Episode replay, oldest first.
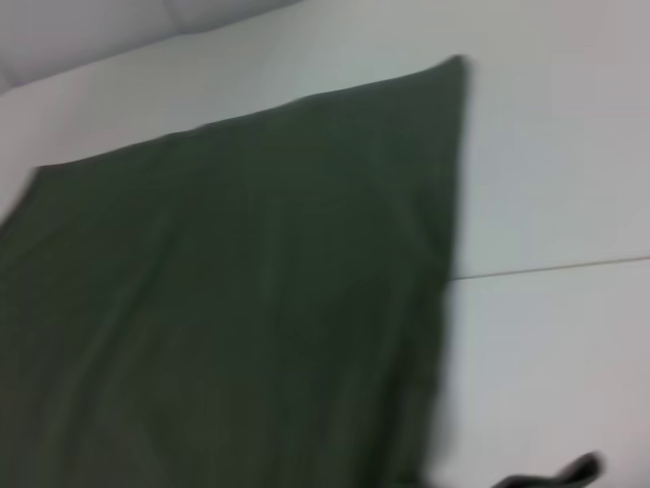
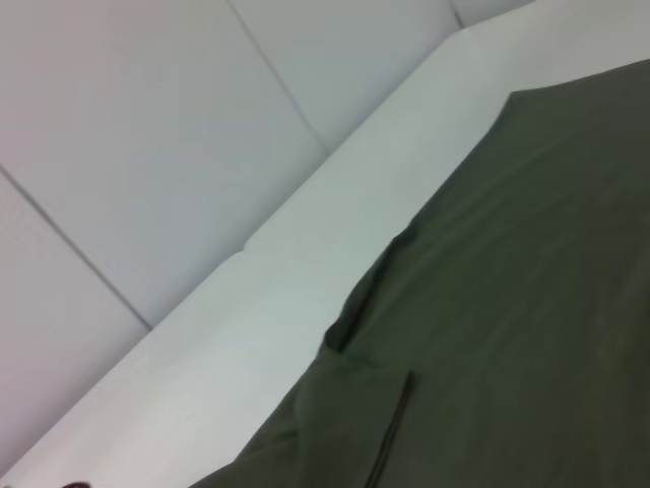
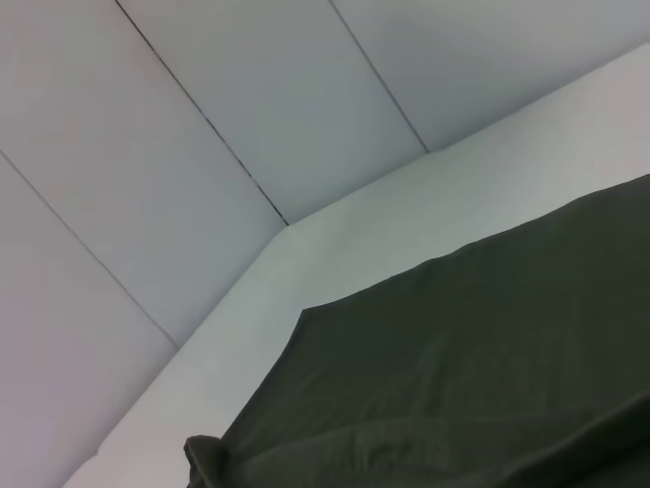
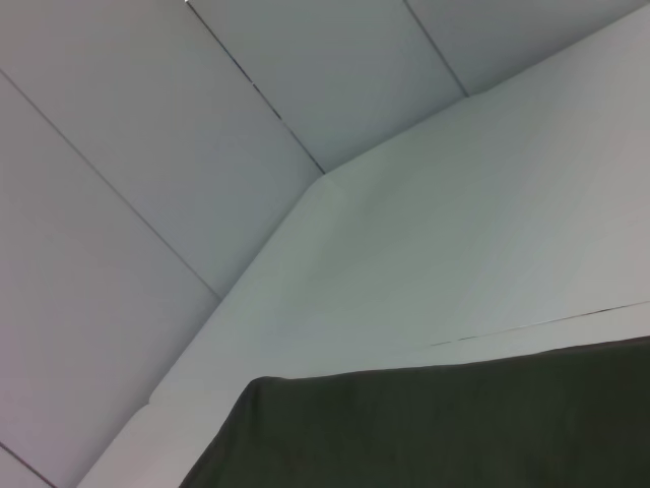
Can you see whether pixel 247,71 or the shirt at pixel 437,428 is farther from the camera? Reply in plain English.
Of the two, pixel 247,71 and the shirt at pixel 437,428, the farther is pixel 247,71.
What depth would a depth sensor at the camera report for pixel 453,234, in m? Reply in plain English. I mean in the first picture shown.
The z-distance from the camera to pixel 453,234 is 0.403 metres.
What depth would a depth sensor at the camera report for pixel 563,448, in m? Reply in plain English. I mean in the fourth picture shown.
The z-distance from the camera to pixel 563,448 is 0.352 metres.
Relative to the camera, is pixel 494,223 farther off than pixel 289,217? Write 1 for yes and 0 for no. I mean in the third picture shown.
0
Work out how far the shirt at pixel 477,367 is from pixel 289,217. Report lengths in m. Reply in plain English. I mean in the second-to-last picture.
A string stretched from the shirt at pixel 477,367 to pixel 289,217 would measure 0.867 metres.
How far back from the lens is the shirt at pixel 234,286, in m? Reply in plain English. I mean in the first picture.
The shirt at pixel 234,286 lies at roughly 0.447 metres from the camera.
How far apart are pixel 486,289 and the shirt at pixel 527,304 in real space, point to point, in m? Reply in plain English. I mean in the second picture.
The distance separating pixel 486,289 and the shirt at pixel 527,304 is roughly 0.041 metres.
